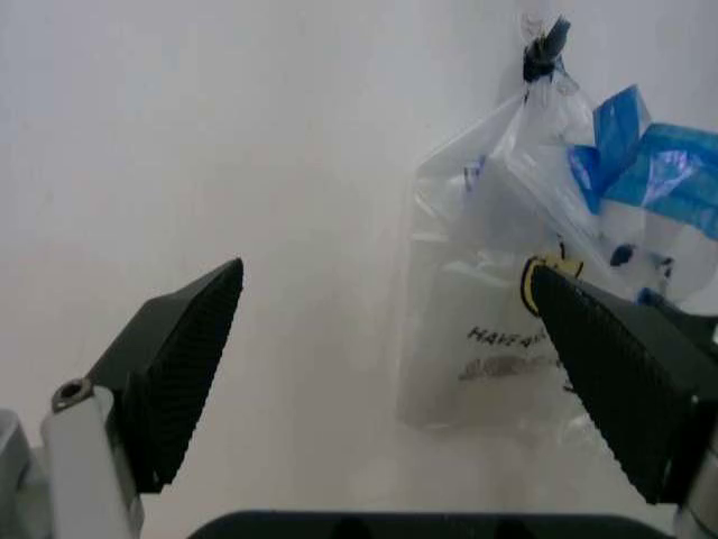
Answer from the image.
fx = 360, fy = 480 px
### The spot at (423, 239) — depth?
I'd say 18.9 inches.

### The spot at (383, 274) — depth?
I'd say 19.8 inches.

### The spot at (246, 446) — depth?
I'd say 21.0 inches.

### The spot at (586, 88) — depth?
I'd say 18.9 inches.

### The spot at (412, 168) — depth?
I'd say 18.9 inches.

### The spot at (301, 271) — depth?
I'd say 19.5 inches.

